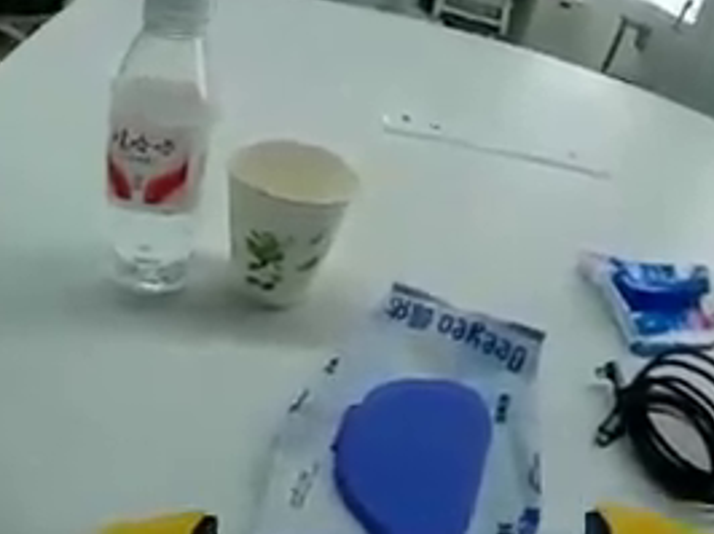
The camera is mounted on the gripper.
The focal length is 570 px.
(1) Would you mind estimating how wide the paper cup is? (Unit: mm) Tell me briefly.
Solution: Around 63 mm across.
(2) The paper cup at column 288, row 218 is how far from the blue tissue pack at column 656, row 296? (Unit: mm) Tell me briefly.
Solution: Around 311 mm, point to point.
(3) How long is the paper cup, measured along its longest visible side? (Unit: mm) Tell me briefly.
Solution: It comes to about 90 mm.
